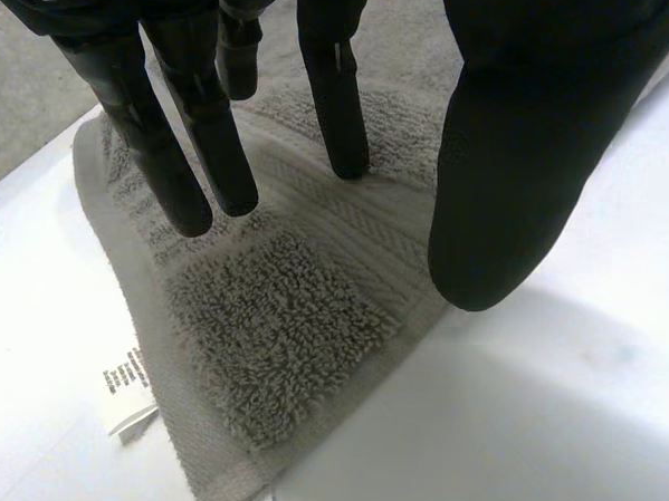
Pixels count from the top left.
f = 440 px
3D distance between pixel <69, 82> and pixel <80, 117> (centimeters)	4.6
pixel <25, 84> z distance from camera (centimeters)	54.6
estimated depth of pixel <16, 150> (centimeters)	55.7
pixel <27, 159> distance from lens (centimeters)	56.5
